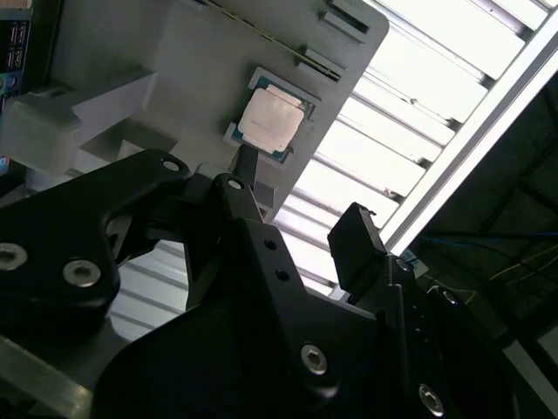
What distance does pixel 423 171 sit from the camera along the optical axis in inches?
12.40

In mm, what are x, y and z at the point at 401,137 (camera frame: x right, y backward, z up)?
(108, -301, 61)

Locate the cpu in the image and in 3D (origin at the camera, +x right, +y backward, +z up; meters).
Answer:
[272, 120], at (-0.004, -0.272, 0.068)

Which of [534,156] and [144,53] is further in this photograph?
[534,156]

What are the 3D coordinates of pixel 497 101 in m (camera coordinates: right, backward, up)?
(0.183, -0.284, 0.088)

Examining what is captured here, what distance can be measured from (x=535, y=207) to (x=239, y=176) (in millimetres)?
1460

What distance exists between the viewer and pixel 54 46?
0.26 m

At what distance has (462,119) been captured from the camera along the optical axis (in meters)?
0.29

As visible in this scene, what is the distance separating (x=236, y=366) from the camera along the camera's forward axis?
6.4 cm

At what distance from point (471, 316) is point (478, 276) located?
4.940 ft

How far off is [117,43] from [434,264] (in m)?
1.37

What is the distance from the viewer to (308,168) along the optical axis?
31.3cm

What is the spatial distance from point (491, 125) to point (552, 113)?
3.498 ft

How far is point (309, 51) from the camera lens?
255mm

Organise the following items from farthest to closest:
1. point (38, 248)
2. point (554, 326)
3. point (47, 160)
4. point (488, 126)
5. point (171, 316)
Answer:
point (554, 326) → point (171, 316) → point (488, 126) → point (47, 160) → point (38, 248)

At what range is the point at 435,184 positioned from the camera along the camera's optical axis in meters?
0.32

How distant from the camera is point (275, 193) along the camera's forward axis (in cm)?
31.8

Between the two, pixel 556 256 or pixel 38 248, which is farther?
pixel 556 256
